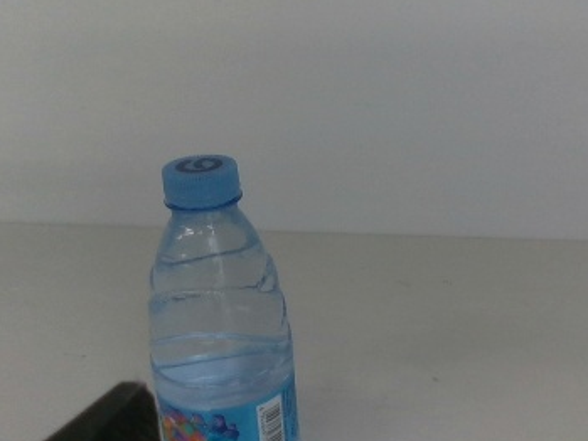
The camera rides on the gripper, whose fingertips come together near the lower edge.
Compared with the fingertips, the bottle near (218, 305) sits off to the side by 6 centimetres left.
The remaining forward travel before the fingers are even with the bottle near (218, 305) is 19 centimetres.
